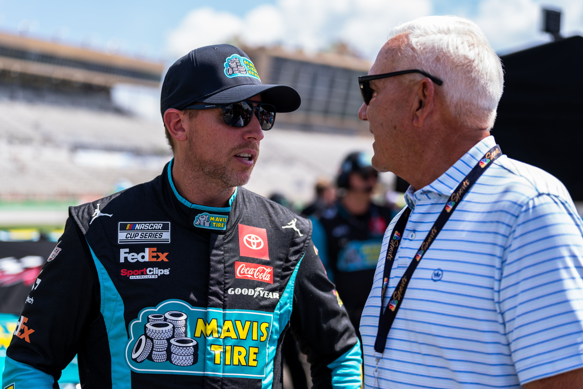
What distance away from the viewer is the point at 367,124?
59.4 meters

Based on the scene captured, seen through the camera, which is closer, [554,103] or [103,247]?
[103,247]

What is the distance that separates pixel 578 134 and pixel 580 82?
35 cm

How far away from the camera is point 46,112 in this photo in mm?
37873

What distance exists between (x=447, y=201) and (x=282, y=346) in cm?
135

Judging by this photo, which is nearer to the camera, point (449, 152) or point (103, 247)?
point (449, 152)

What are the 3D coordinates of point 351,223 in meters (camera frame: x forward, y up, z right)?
(3.78, -0.21, 0.44)

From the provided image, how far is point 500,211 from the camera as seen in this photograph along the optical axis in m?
1.17

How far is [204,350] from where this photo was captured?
1.64m

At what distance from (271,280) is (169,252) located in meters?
0.35

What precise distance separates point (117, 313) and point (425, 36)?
122cm

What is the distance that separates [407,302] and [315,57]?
53690 millimetres

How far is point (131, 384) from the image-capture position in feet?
5.25

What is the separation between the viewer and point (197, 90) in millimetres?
1813

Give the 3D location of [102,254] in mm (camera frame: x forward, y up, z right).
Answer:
(1667, -192, -601)

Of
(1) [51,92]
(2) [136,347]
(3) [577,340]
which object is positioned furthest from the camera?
(1) [51,92]

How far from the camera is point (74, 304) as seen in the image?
1.62 meters

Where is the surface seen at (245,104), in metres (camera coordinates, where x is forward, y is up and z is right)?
(1.87, 0.32, -0.17)

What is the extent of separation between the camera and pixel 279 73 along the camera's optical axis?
51433 mm

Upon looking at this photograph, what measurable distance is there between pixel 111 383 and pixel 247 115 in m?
0.99

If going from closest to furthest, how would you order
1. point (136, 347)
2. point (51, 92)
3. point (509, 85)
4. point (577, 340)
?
point (577, 340), point (136, 347), point (509, 85), point (51, 92)

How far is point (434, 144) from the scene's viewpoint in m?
1.40

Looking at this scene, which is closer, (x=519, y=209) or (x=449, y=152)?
(x=519, y=209)
